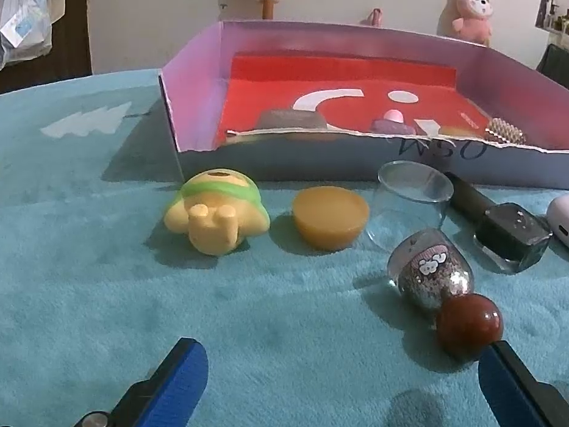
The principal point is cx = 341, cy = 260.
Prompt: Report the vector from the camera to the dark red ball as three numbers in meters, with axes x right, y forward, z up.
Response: (0.047, 0.130, -0.031)

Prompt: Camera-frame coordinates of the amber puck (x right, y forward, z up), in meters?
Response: (-0.004, 0.176, 0.011)

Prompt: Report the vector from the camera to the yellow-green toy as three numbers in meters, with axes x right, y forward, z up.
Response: (-0.050, 0.150, 0.011)

